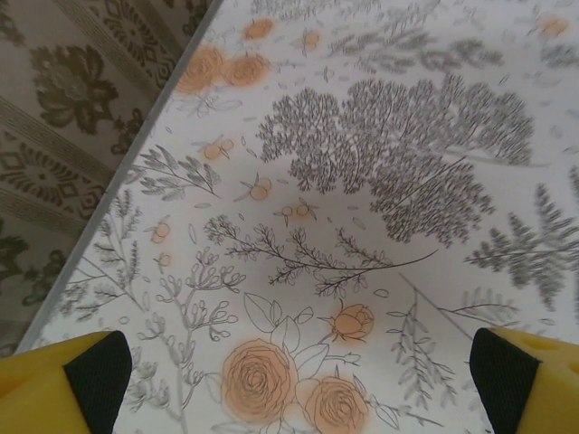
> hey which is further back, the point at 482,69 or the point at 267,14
The point at 267,14 is the more distant one.
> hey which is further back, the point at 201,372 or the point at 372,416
The point at 201,372 is the more distant one.
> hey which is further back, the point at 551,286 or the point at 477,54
The point at 477,54 is the more distant one.
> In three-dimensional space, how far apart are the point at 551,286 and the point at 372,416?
Around 10.1 centimetres, point to point.
